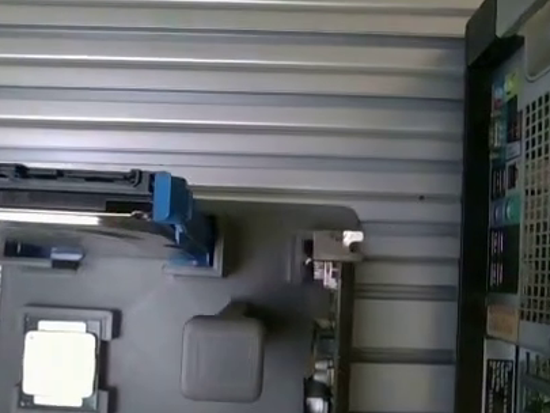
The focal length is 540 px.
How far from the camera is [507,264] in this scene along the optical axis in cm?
29.3

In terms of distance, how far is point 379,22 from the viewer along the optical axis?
0.356 metres

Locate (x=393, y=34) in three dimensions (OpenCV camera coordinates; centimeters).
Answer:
(7.5, -10.9, 35.5)

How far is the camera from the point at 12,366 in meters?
0.312

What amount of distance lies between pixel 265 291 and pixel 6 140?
0.192 m

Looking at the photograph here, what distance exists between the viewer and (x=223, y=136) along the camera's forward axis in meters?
0.345

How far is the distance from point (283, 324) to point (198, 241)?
0.347 ft

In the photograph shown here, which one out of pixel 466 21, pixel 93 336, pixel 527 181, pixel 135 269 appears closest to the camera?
pixel 527 181

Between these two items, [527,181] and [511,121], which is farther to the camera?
[511,121]

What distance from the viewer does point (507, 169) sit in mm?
302

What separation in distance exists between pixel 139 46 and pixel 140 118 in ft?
0.155

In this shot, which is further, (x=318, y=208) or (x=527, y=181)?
(x=318, y=208)

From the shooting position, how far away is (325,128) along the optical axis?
1.137 ft

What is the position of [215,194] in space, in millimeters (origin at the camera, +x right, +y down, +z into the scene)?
(-38, -7, 339)

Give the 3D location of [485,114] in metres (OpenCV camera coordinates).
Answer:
(0.125, -0.054, 0.327)

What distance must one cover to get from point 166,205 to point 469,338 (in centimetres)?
22.2

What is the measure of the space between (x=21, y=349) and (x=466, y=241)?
0.277 m

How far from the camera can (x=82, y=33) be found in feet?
1.153

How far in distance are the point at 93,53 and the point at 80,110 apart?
3.8cm

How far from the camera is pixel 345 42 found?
35.4 centimetres

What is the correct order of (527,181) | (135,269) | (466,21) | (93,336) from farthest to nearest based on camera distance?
(466,21) > (135,269) > (93,336) > (527,181)

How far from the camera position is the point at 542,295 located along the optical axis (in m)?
0.257

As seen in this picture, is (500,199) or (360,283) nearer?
(500,199)
